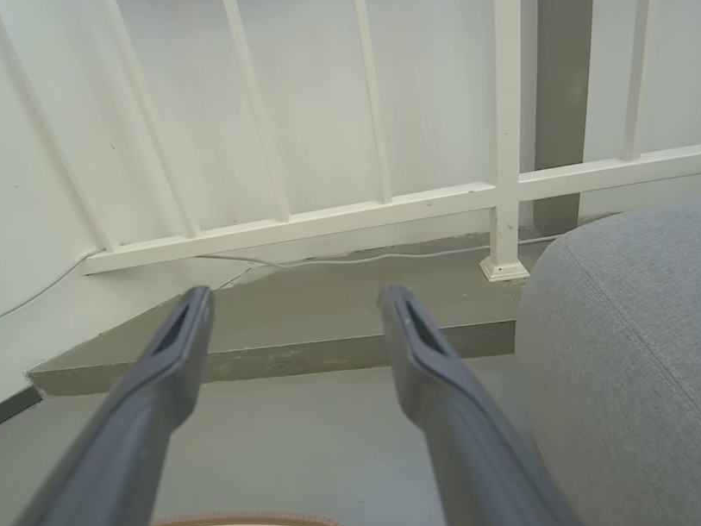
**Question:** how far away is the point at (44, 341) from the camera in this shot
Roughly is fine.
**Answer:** 80cm

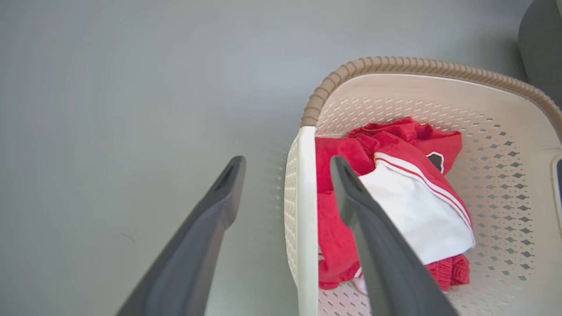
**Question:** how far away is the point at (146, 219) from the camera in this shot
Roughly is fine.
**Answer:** 22cm

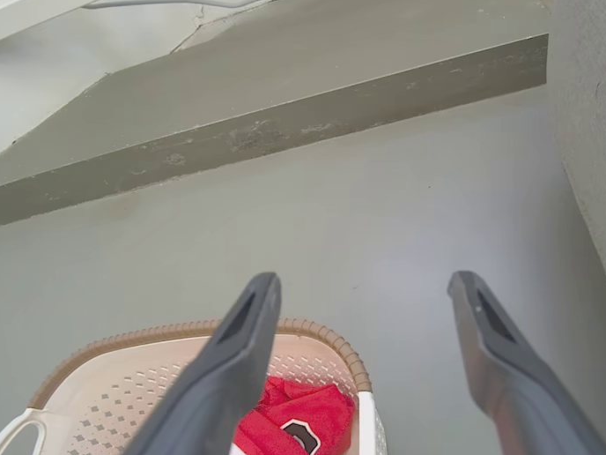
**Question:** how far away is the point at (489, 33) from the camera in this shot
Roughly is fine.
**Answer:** 52cm

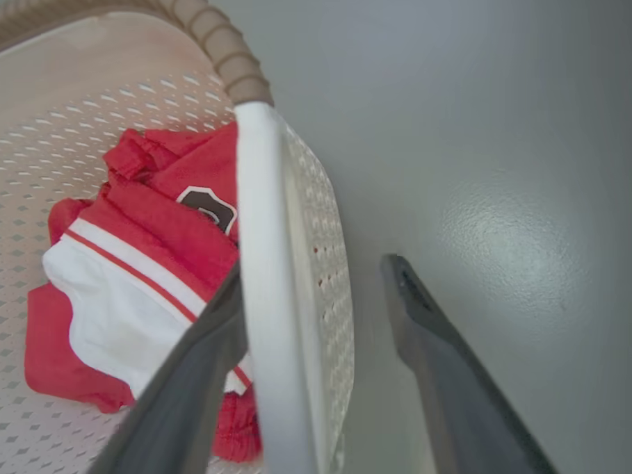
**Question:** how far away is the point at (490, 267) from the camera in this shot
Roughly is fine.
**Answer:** 19cm

